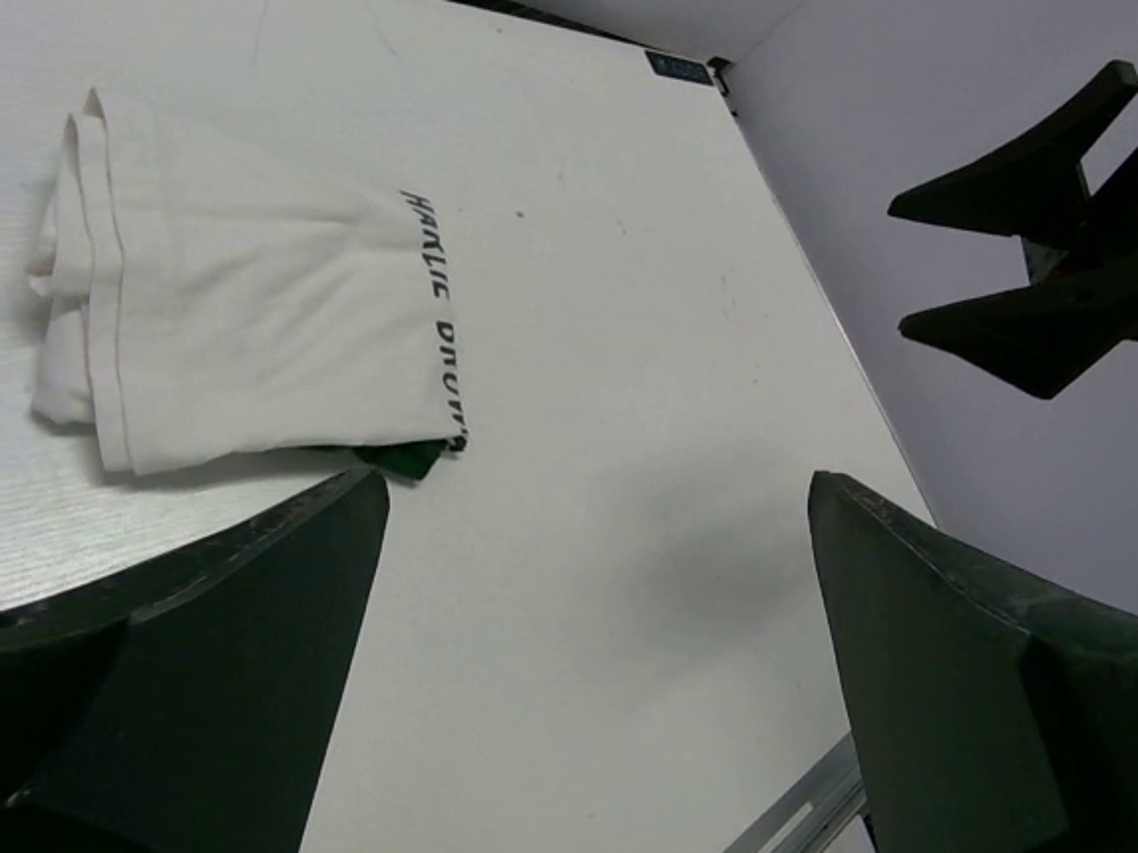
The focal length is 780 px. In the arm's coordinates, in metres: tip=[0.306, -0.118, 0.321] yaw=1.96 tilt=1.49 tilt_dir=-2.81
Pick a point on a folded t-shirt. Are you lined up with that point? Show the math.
Folded t-shirt: at (239, 297)
Going straight down, the gripper lands at: (197, 728)
Gap right in the image ≈ -0.048 m, ignoring height (the point only appears right of the landing spot because of the viewpoint)
Gap up in the image ≈ 0.201 m
Image right, in the arm's axes = (cos(yaw), sin(yaw)) = (cos(1.96), sin(1.96)) = (-0.379, 0.925)
Image up, in the arm's axes = (-sin(yaw), cos(yaw)) = (-0.925, -0.379)
Move = gap right * image right + gap up * image up = -0.048 * (-0.379, 0.925) + 0.201 * (-0.925, -0.379) = (-0.168, -0.121) m
New position = tip + move = (0.306, -0.118) + (-0.168, -0.121) = (0.138, -0.239) m
Length of the move = sqrt((-0.168)^2 + (-0.121)^2) = 0.207 m
Lined up (within 0.02 m)? 0.207 >= 0.02, so no
